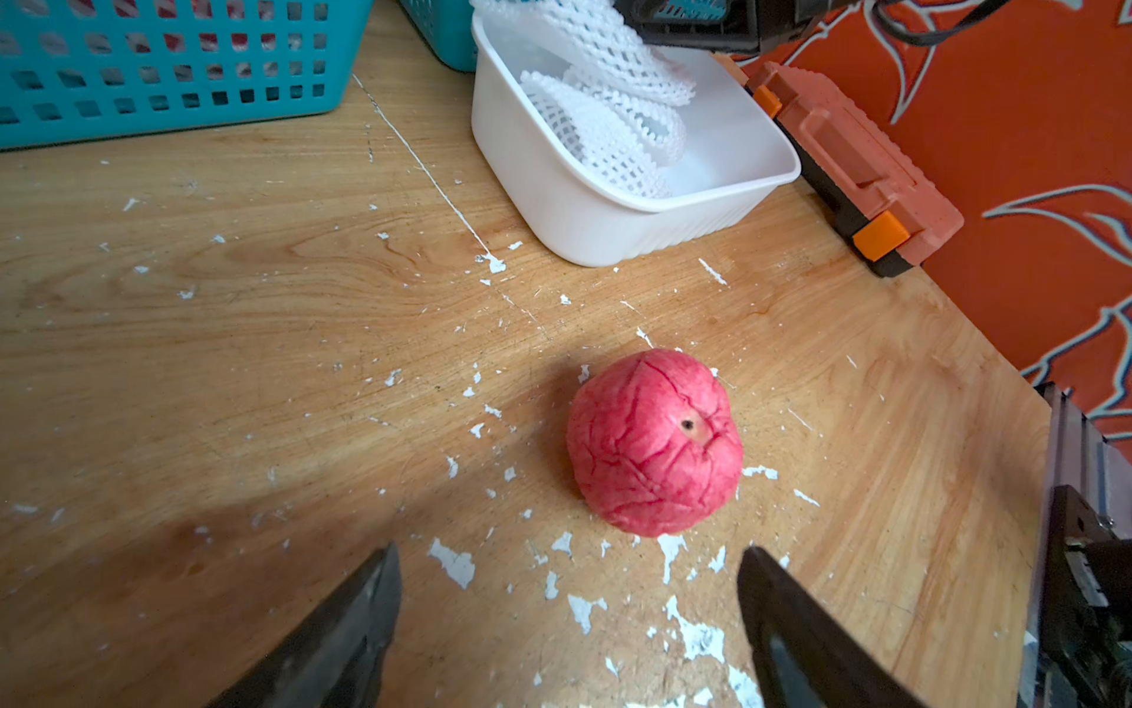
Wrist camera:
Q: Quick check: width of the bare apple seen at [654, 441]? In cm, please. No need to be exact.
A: 6 centimeters.
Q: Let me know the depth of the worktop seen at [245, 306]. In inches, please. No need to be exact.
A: 6 inches.
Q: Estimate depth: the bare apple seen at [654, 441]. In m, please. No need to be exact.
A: 0.14 meters.
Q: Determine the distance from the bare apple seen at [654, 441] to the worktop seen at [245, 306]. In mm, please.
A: 168 millimeters.
